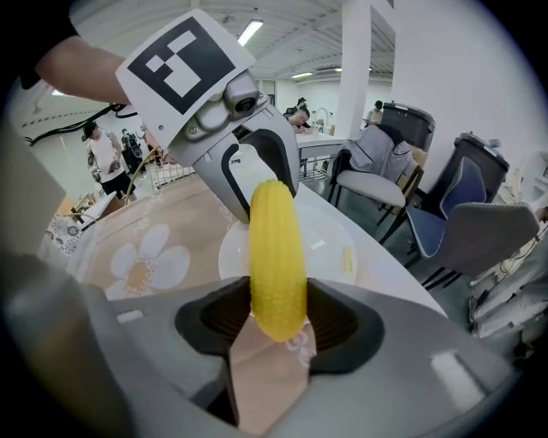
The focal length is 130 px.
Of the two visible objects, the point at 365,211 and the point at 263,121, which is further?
the point at 365,211

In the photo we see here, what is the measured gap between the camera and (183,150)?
0.10m

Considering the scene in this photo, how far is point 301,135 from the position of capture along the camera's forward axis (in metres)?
1.38

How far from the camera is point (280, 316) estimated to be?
3.39 inches

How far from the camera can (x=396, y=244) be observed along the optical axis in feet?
3.32

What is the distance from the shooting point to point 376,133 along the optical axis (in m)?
0.73

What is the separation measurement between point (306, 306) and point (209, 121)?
18.1 cm

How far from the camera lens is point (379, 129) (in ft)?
2.35

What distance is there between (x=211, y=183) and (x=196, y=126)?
58 millimetres

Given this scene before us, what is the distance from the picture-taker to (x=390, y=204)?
641 mm

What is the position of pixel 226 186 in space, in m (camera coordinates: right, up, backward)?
(-0.053, 0.034, -0.131)

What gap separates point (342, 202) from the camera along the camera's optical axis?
1473mm

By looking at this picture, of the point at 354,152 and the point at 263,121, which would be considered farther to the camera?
the point at 354,152

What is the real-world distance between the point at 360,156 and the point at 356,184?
0.927 ft

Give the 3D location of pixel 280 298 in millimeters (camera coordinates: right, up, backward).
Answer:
(3, -62, -91)

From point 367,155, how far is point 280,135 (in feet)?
3.52

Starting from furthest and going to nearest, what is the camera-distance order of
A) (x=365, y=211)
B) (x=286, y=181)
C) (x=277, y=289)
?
(x=365, y=211), (x=286, y=181), (x=277, y=289)

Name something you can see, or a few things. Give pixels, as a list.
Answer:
- corn cob (276, 257)
- plate (330, 248)
